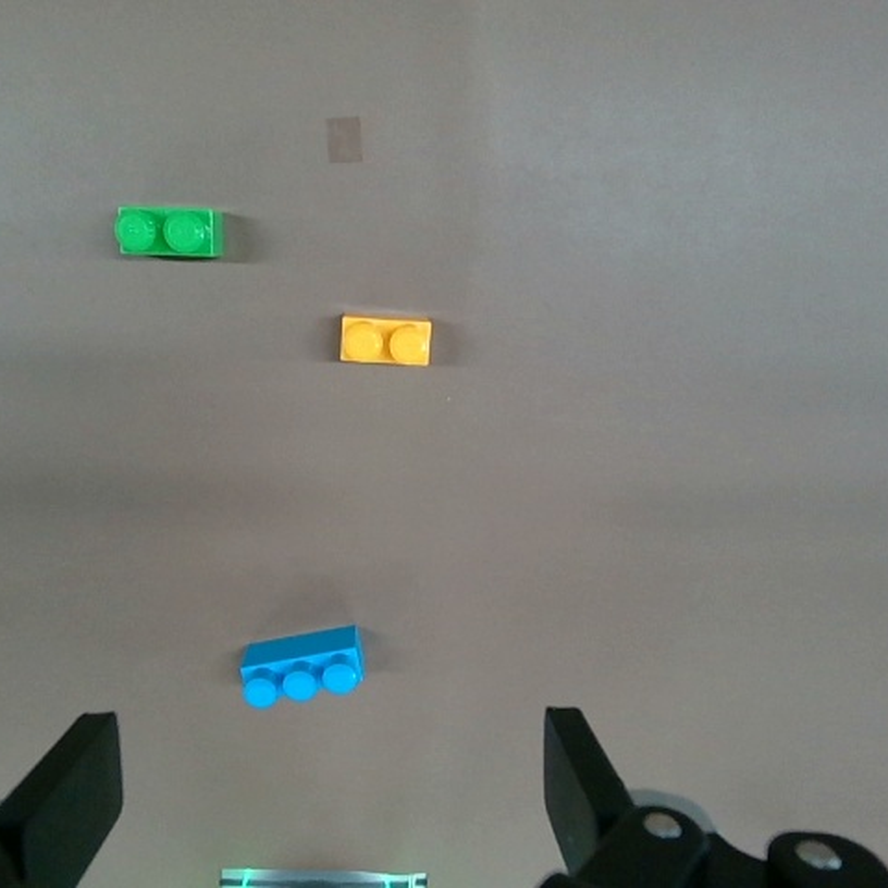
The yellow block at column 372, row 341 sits 37 cm from the gripper's fingertips.
